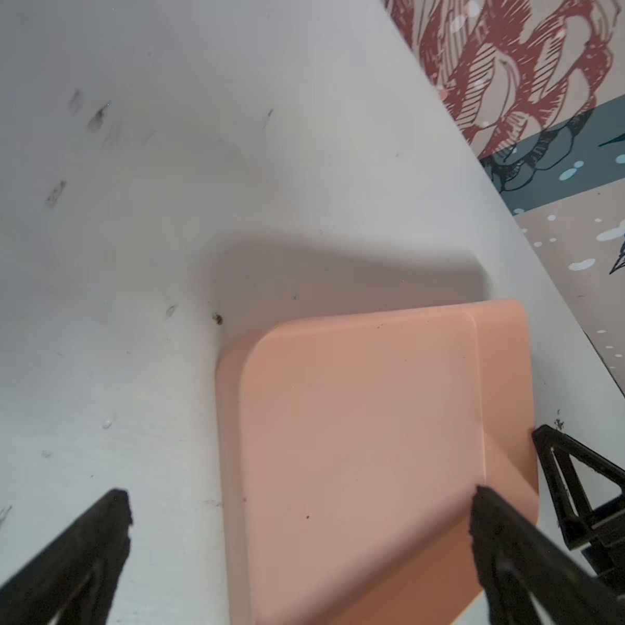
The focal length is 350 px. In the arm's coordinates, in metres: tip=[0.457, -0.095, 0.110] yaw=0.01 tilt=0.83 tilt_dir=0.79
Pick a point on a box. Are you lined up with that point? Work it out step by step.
Box: at (369, 421)
Where the gripper would land, going straight down: (179, 432)
Offset right in the image ≈ 0.128 m
Offset up in the image ≈ -0.011 m, ignoring height (the point only appears above the landing spot because of the viewpoint)
Image right, in the arm's axes = (cos(yaw), sin(yaw)) = (cos(0.01), sin(0.01)) = (1.000, 0.010)
Image up, in the arm's axes = (-sin(yaw), cos(yaw)) = (-0.010, 1.000)
Move = offset right * image right + offset up * image up = 0.128 * (1.000, 0.010) + (-0.011) * (-0.010, 1.000) = (0.128, -0.010) m
Goal = tip + move = (0.457, -0.095) + (0.128, -0.010) = (0.585, -0.105) m
Distance to move = sqrt(0.128^2 + (-0.010)^2) = 0.128 m
Lined up (within 0.02 m)? 0.128 >= 0.02, so no
